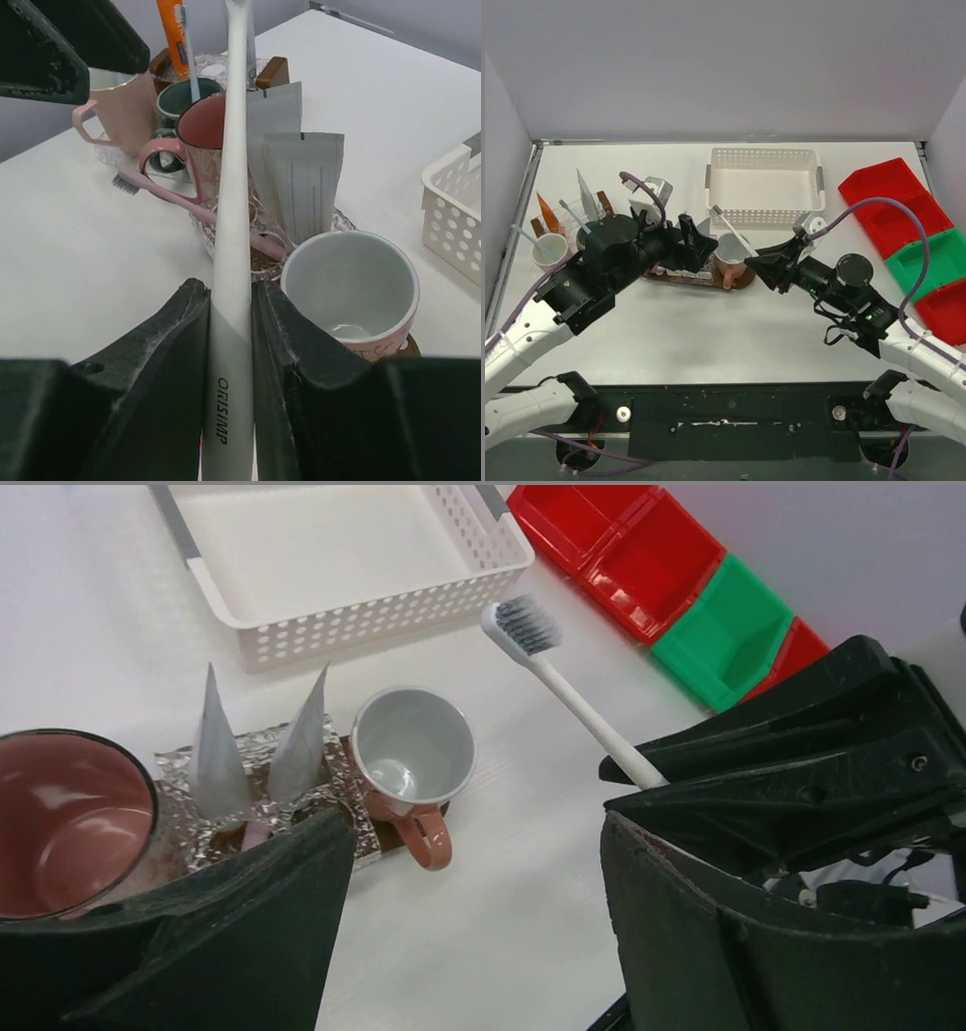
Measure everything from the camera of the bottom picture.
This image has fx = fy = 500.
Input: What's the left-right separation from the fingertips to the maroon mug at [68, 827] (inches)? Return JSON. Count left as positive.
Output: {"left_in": 10.1}
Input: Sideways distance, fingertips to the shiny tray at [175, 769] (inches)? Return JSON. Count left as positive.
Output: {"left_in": 6.8}
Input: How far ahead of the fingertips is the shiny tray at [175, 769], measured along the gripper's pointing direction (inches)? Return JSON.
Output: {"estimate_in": 3.4}
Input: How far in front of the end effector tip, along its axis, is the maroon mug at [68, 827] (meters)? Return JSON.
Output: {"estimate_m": 0.076}
